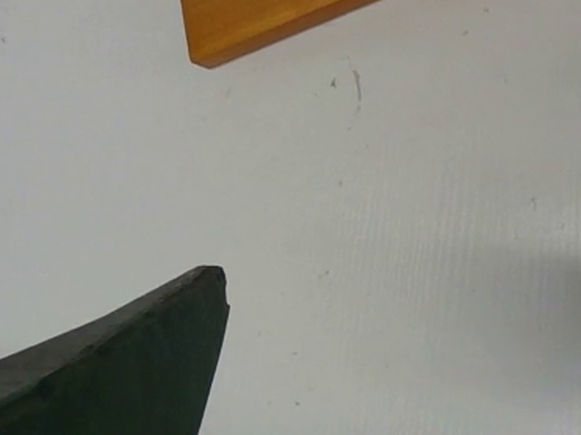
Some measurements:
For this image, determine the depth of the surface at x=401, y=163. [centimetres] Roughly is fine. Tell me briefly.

Approximately 38 cm.

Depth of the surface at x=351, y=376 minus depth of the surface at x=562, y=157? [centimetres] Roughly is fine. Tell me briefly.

6 cm, approximately.

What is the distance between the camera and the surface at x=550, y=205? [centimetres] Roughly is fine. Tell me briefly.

Depth: 33 cm.

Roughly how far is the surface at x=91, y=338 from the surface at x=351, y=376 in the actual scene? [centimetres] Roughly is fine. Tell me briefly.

Roughly 30 cm.

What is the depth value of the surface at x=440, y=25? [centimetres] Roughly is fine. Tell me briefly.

The depth is 37 cm.

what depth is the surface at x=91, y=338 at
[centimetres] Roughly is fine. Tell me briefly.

Estimated at 11 cm.

